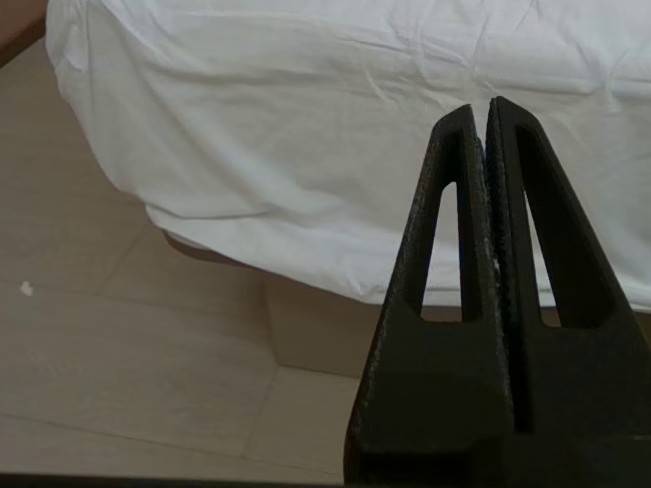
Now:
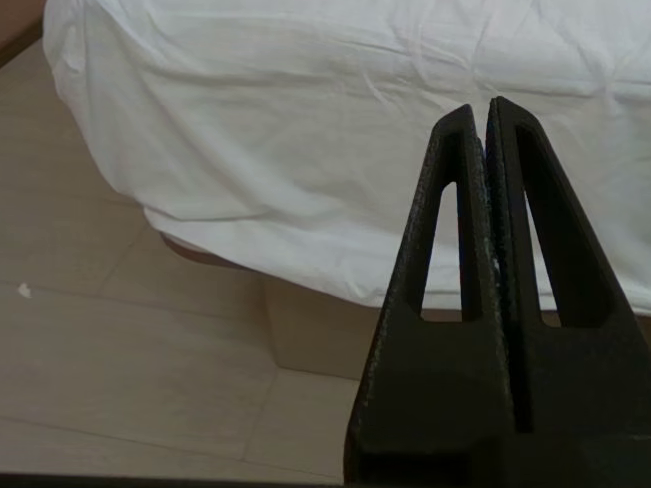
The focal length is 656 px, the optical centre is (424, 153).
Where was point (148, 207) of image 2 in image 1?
[150, 205]
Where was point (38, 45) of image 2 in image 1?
[38, 45]
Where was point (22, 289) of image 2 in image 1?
[24, 287]
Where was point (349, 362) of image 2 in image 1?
[350, 360]
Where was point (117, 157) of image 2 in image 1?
[119, 155]
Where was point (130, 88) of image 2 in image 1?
[132, 86]
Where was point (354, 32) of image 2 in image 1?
[355, 30]
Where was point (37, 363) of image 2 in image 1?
[38, 361]
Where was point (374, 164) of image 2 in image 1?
[375, 162]
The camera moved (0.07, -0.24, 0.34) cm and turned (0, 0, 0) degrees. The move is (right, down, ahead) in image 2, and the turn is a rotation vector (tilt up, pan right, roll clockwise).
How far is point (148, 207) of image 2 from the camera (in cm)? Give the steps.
In image 1: (150, 205)
Lens distortion: small
With the camera's turn undone = (150, 205) rotated by (0, 0, 0) degrees = (150, 205)
Disparity in x = 150 − 148 = 2 px, too small to triangulate
Estimated depth ≈ 64.2 cm
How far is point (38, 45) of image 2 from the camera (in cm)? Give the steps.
In image 1: (38, 45)
Lens distortion: small
With the camera's turn undone = (38, 45) rotated by (0, 0, 0) degrees = (38, 45)
Disparity in x = 38 − 38 = 0 px, too small to triangulate
Estimated depth ≈ 151.9 cm
